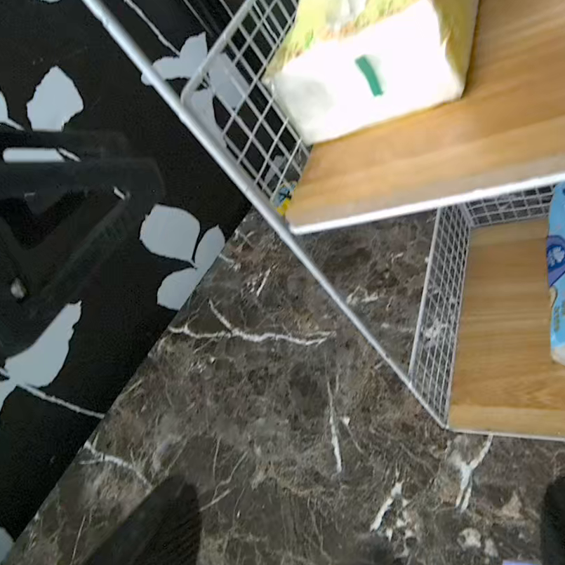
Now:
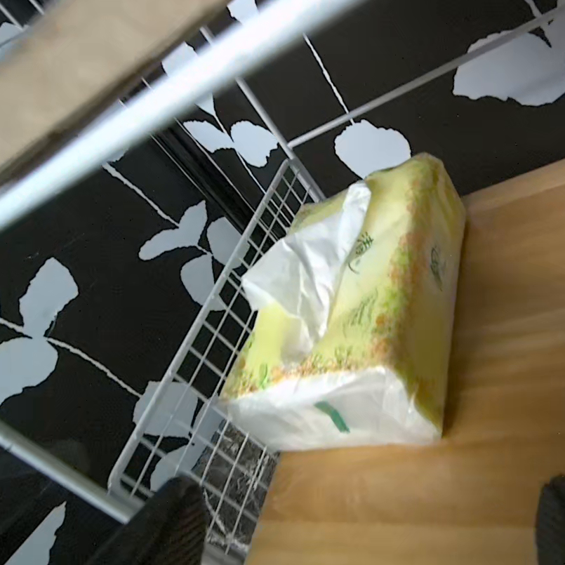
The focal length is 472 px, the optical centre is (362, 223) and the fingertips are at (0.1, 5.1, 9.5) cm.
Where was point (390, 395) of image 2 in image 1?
[426, 34]
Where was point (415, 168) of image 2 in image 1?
out of view
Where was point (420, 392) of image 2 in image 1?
[450, 43]
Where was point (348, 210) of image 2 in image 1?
out of view
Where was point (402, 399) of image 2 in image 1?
[436, 39]
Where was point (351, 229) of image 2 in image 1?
out of view
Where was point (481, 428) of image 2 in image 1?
[496, 85]
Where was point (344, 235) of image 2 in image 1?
out of view
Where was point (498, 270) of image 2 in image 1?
out of view
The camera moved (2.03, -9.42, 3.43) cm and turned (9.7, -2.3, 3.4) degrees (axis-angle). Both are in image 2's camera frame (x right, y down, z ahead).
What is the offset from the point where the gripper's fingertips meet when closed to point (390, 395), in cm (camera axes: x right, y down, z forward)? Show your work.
Same point in image 1: (426, 34)
Lens distortion: small, but non-square pixels can throw off triangulation
Depth ≈ 16.8 cm
Right of the camera ≈ 1.0 cm
Down from the camera ≈ 5.7 cm
From the fingertips = (right, down, depth) − fingertips = (1.0, 5.7, 16.8) − (0.1, 5.1, 9.5) = (0.9, 0.6, 7.3) cm
Between the fingers? no
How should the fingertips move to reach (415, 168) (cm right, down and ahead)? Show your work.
Same point in image 1: out of view, so can't triangulate
Depth ≈ 23.1 cm
Right of the camera ≈ 2.6 cm
Down from the camera ≈ -2.5 cm
From the fingertips = (right, down, depth) − fingertips = (2.6, -2.5, 23.1) − (0.1, 5.1, 9.5) = (2.5, -7.6, 13.6) cm
Between the fingers? no
